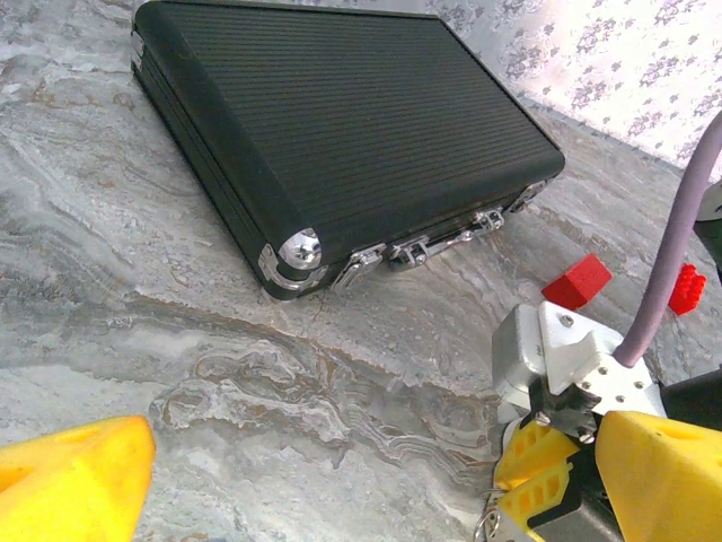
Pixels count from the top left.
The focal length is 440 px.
**Question:** Estimate depth: the point at (701,505). Use m.
**Answer:** 0.07 m.

**Question:** Where along the depth axis is the point at (630,382), counting from the camera? Use m.
**Answer:** 0.16 m.

**Question:** The point at (589,82) and the point at (430,459): which one is nearer to the camera?
**Answer:** The point at (430,459).

**Question:** Of the two, the point at (366,57) and the point at (649,464), which is closest to the camera?
**Answer:** The point at (649,464).

**Question:** Camera distance of the point at (683,47)? Use m.
**Answer:** 0.55 m.

